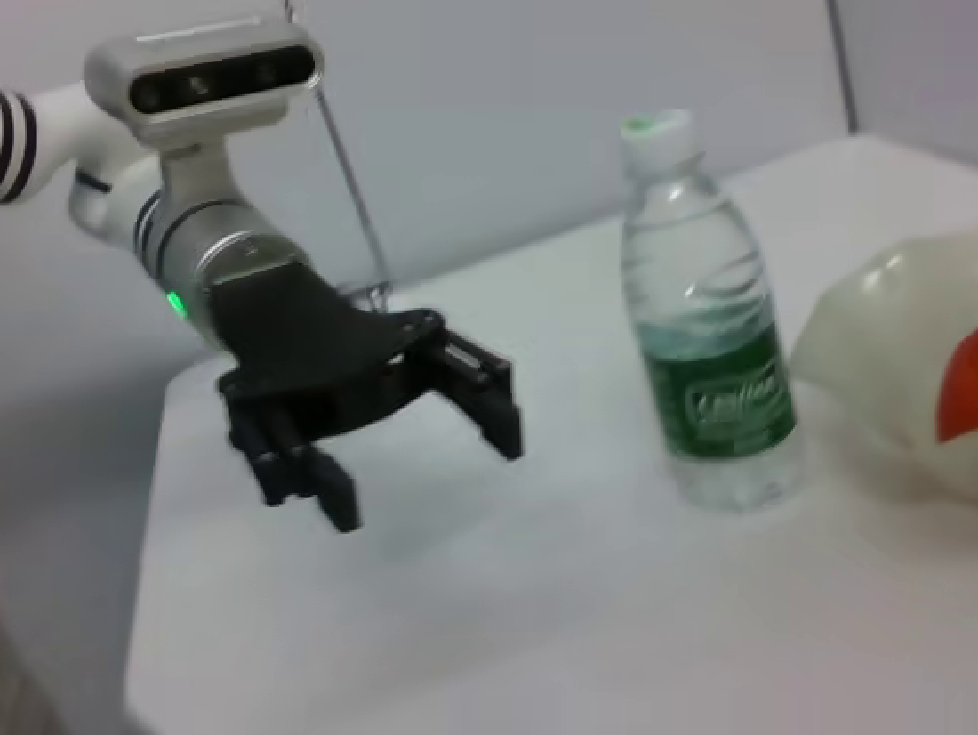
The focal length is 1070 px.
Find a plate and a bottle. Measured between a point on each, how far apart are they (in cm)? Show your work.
Plate: pixel (882, 381), depth ~ 49.9 cm
Bottle: pixel (713, 335), depth ~ 44.6 cm
Difference across the image ~ 9.3 cm
Depth difference = 49.9 - 44.6 = 5.3 cm
Straight-line distance = sqrt(difference across the image**2 + depth difference**2) = sqrt(9.3**2 + 5.3**2) = 10.7 cm
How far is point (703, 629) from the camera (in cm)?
41.9
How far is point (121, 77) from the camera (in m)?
0.407
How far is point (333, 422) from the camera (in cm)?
39.7
